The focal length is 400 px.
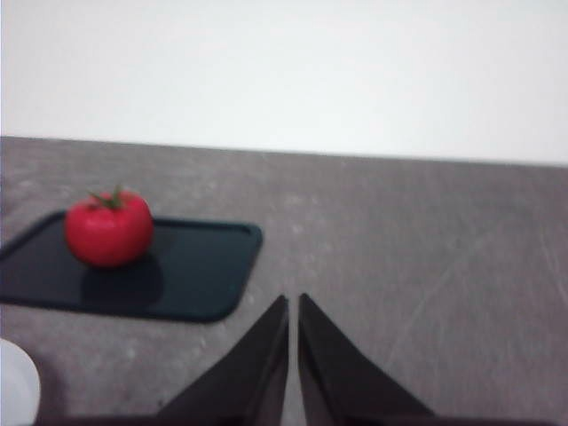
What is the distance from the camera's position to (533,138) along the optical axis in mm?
666

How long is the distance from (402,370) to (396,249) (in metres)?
0.165

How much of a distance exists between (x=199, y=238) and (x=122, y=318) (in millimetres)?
131

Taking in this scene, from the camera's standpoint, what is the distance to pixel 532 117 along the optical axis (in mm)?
652

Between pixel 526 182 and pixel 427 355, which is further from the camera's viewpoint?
pixel 526 182

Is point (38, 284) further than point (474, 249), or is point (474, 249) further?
point (474, 249)

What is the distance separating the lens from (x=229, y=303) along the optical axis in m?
0.352

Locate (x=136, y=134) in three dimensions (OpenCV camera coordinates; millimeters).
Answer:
(-283, -141, 734)

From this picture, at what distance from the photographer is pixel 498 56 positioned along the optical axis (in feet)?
2.026

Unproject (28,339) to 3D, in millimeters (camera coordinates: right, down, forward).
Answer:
(-209, 102, 320)

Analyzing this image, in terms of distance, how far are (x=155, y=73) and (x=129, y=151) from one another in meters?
0.143

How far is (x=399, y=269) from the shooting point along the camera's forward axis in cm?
41.0

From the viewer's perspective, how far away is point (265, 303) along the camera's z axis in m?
0.360

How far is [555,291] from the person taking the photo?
1.251ft

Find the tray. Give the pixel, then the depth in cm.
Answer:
[191, 275], 39.1 cm

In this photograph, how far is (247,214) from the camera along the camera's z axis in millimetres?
509

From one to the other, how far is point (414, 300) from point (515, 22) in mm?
481

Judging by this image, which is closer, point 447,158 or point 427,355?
point 427,355
